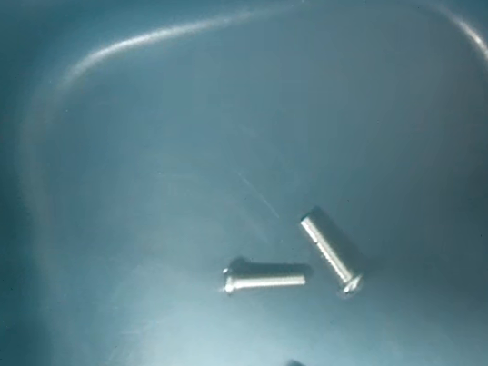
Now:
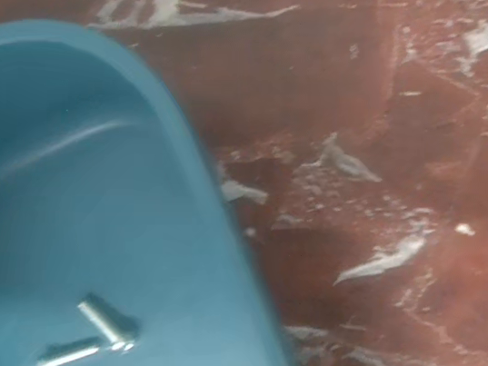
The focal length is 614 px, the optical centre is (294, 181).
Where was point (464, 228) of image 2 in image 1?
out of view
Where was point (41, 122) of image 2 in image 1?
out of view
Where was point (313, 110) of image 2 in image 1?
out of view
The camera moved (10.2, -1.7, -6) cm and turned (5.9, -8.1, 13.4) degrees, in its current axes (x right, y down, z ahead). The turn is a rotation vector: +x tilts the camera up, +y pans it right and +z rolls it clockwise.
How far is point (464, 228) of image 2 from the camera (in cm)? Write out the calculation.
Match in image 1: out of view, so can't triangulate
Estimated depth ≈ 21.2 cm
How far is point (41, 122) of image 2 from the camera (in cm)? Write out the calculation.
Match in image 1: out of view, so can't triangulate
Estimated depth ≈ 22.1 cm
